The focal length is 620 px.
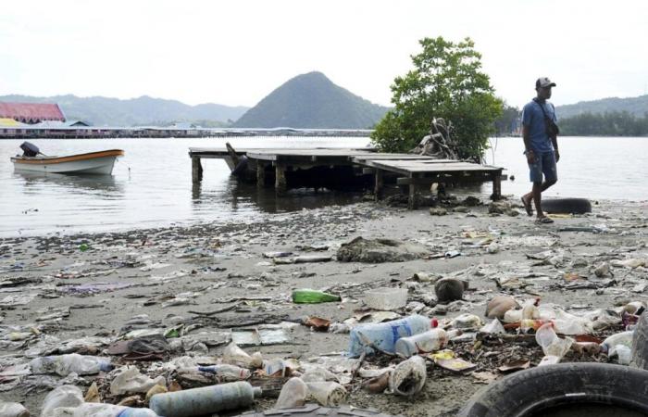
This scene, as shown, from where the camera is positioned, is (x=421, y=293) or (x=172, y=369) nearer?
(x=172, y=369)

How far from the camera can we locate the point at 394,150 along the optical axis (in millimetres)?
25562

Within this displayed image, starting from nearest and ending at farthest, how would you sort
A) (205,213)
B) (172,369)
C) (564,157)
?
(172,369)
(205,213)
(564,157)

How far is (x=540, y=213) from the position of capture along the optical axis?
31.4 ft

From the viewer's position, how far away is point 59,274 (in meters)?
7.60

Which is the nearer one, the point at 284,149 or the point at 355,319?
the point at 355,319

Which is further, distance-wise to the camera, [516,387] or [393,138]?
[393,138]

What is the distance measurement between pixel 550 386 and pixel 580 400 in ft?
0.38

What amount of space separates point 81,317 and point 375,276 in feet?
8.91

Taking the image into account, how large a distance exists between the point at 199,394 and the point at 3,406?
0.95 m

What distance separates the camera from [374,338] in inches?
141

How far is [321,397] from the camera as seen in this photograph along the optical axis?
292 cm

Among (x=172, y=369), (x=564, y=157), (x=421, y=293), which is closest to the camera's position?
(x=172, y=369)

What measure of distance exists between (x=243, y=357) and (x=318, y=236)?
6374mm

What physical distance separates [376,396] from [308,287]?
2834mm

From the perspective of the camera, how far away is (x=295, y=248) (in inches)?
335

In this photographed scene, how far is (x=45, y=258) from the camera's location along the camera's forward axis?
9.19 metres

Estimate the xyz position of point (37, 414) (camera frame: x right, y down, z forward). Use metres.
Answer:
(-1.40, 1.01, 3.04)

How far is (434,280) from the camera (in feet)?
18.5

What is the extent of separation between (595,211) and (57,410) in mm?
11960

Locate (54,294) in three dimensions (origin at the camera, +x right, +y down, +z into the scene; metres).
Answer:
(-2.75, 0.87, 6.35)

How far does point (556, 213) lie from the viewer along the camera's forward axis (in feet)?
36.9

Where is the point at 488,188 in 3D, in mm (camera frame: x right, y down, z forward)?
(6287, -762, 23812)
